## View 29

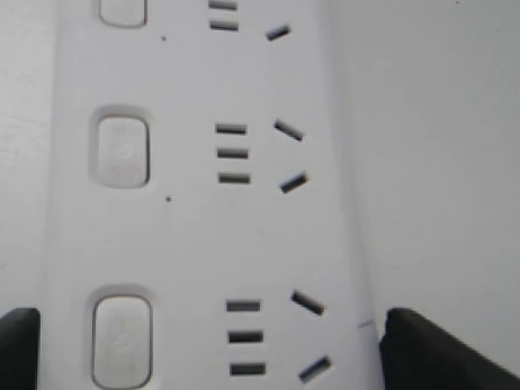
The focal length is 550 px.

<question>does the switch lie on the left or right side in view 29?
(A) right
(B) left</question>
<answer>B</answer>
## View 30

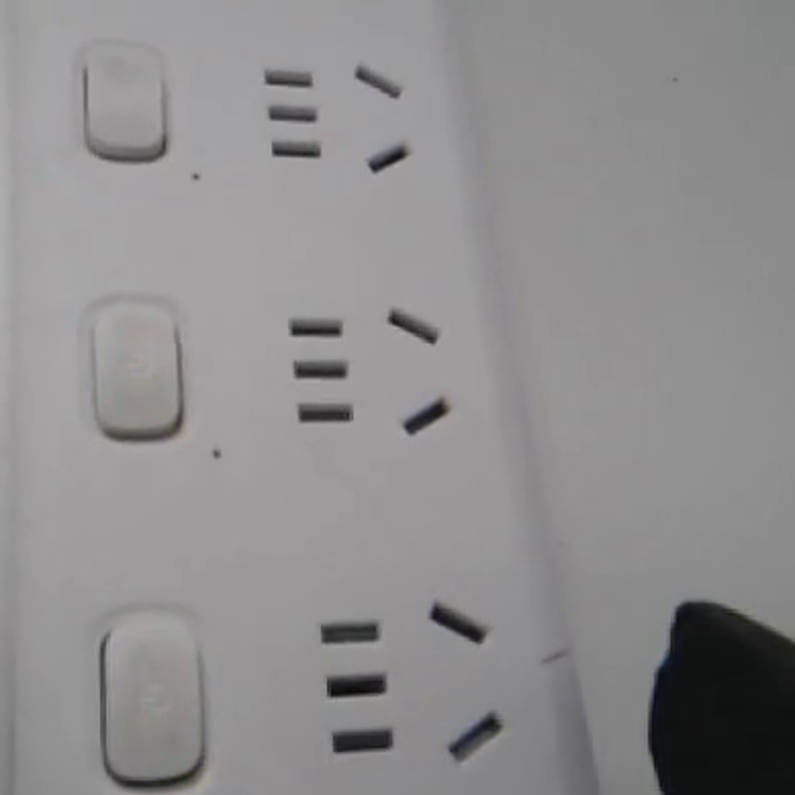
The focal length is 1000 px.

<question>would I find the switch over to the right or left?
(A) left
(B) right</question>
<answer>A</answer>
